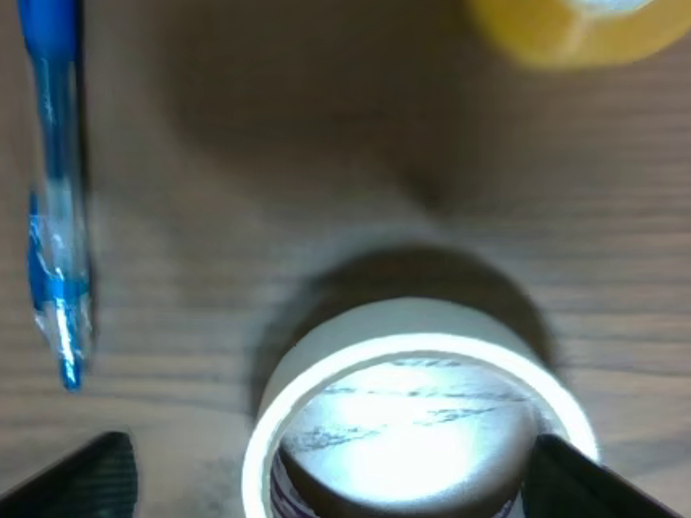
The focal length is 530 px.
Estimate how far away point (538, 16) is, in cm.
11.0
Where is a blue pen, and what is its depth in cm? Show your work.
Location: (57, 240)
Endpoints: (35, 188), (81, 186)
Apparent span = sqrt((81 - 35)**2 + (188 - 186)**2) = 46 px
Actual span ~ 1.2 cm
Distance from the camera = focal length * actual span / apparent span = 530 * 1.2 / 46 = 13.8 cm
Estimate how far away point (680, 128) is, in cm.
13.1
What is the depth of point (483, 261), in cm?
14.1
